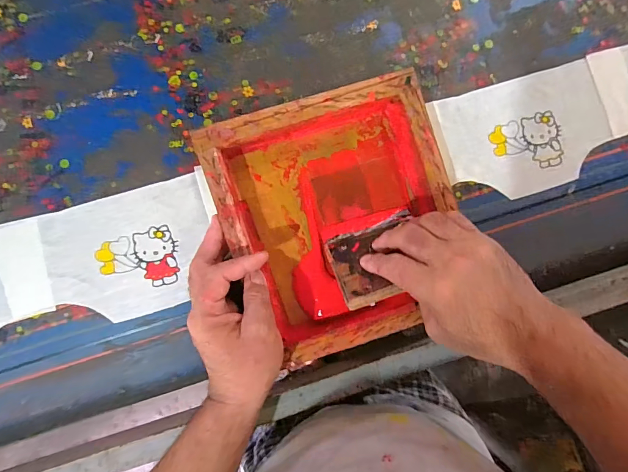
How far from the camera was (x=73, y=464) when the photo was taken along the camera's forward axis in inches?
16.01

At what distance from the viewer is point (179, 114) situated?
0.428 metres

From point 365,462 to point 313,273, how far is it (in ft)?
0.618

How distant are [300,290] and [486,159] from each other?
262 mm

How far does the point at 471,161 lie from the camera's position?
17.46 inches

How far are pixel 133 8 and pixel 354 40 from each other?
251 millimetres

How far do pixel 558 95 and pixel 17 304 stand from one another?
648 mm

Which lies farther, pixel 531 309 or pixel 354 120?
pixel 354 120

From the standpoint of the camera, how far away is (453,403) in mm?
571

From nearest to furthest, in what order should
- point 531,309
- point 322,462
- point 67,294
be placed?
point 531,309
point 322,462
point 67,294

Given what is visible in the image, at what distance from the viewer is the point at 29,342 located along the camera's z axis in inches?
16.33

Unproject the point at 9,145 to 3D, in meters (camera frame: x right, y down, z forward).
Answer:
(-0.334, -0.099, 0.420)

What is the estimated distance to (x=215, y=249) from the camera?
0.380 meters

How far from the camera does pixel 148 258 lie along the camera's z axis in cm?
42.1

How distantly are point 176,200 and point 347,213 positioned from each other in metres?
0.192

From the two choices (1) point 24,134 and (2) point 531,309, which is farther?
(1) point 24,134

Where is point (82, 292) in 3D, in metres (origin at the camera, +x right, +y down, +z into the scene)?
(-0.249, 0.061, 0.412)

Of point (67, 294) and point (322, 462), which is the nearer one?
point (322, 462)

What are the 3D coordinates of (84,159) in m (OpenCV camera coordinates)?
(-0.254, -0.085, 0.424)

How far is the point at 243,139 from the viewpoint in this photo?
15.39 inches

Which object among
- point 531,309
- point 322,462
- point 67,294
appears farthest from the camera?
point 67,294

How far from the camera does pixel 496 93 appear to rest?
44.4 cm

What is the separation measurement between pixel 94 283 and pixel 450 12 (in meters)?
0.505
